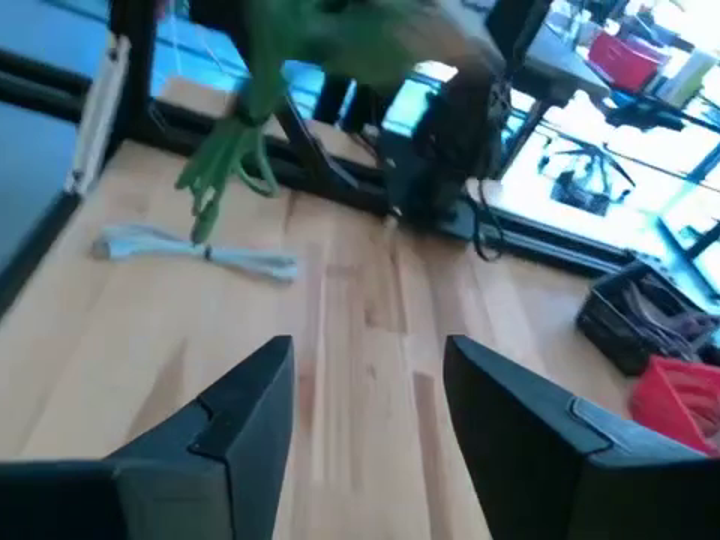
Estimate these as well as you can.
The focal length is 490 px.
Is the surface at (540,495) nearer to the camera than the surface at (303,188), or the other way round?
the surface at (540,495)
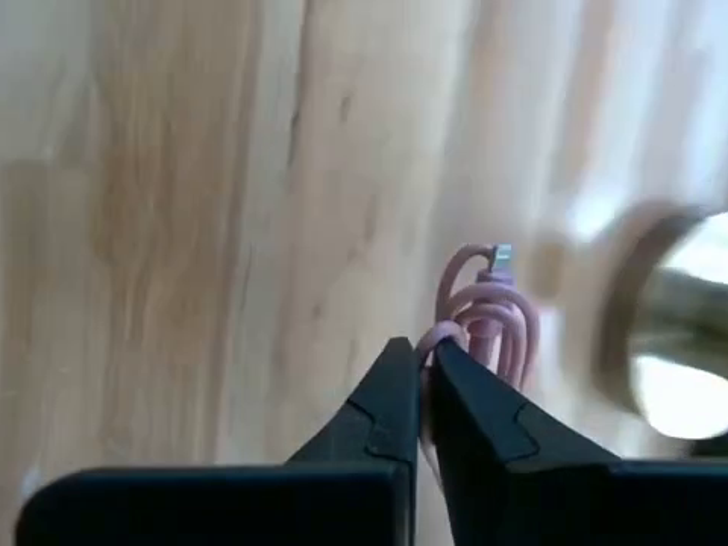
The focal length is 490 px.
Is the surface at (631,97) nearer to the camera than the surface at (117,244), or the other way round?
the surface at (117,244)
